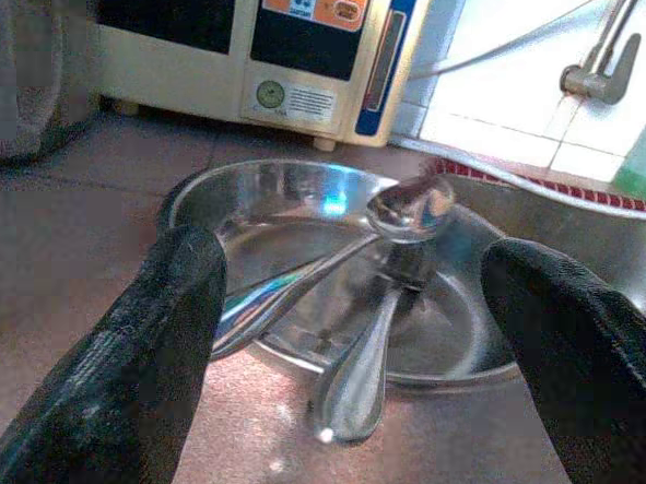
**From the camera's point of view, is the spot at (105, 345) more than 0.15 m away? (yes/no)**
No

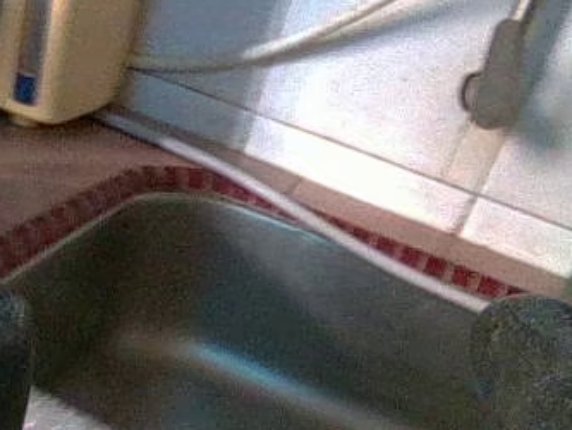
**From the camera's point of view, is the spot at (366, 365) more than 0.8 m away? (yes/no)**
No

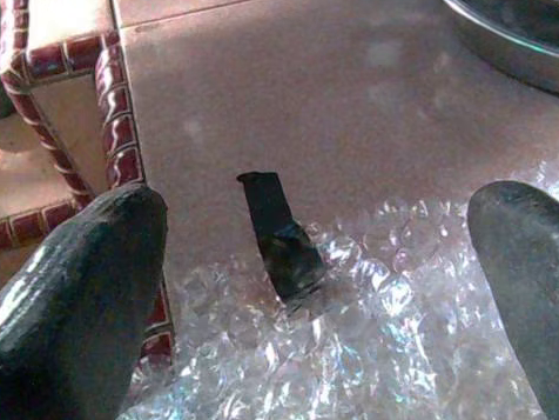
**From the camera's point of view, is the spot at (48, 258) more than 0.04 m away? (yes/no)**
Yes

